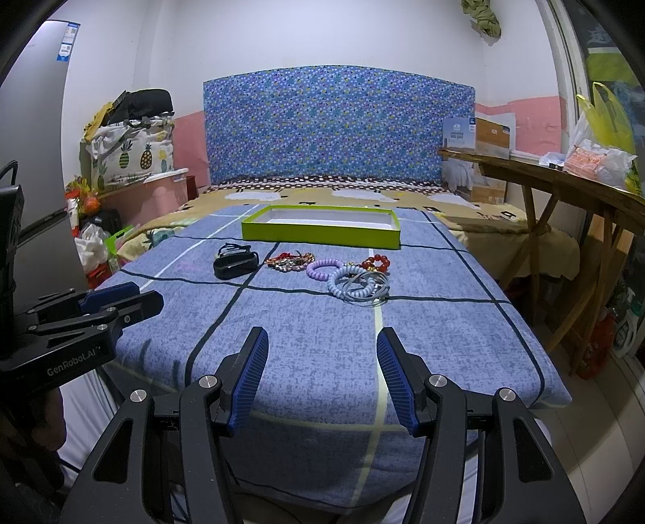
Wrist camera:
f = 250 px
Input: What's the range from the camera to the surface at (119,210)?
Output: 985mm or so.
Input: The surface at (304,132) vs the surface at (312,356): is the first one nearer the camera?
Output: No
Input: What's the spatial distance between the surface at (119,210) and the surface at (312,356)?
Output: I get 1395mm.
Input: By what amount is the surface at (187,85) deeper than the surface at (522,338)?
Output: The surface at (187,85) sits 1086mm further back.
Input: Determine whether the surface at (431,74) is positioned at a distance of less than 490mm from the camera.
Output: No
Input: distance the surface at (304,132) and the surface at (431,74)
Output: approx 1043mm
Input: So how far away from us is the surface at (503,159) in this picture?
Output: Somewhere near 399mm.
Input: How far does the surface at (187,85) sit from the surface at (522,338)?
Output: About 2192mm apart.
